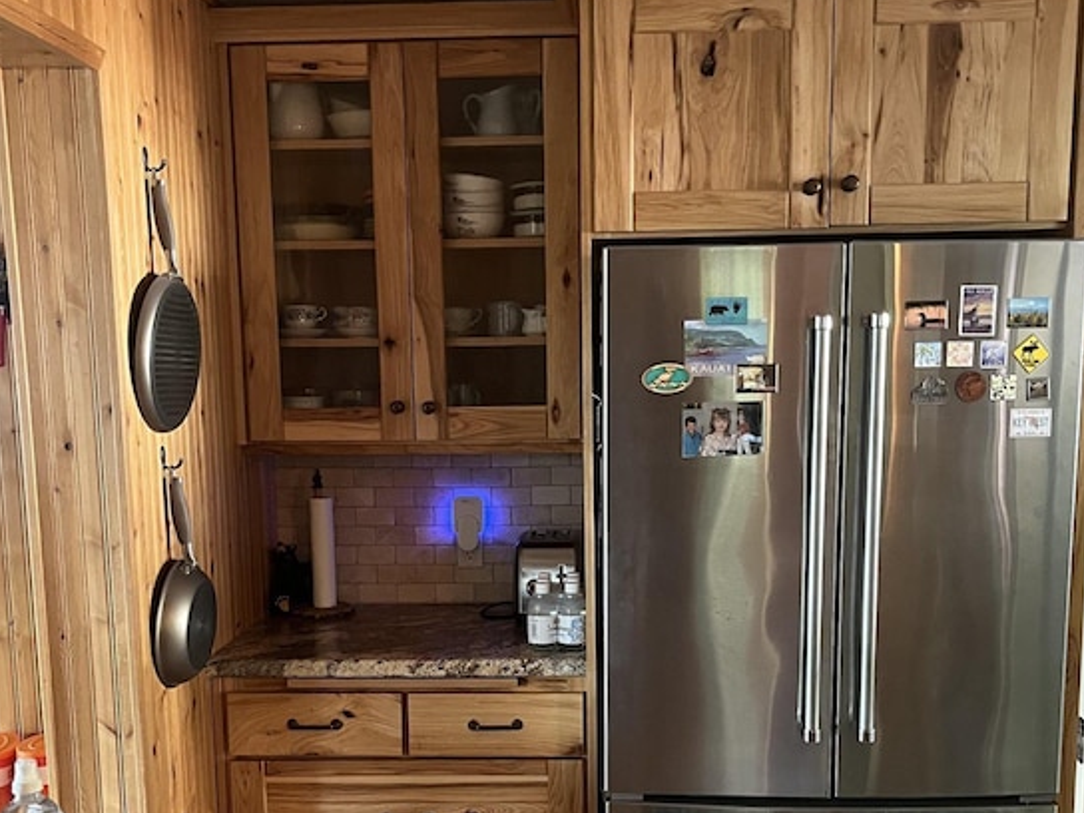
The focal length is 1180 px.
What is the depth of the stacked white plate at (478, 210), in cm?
278.7
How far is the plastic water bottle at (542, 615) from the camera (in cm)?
271.9
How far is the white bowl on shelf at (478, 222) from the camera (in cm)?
279.5
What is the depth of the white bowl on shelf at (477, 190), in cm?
277.9
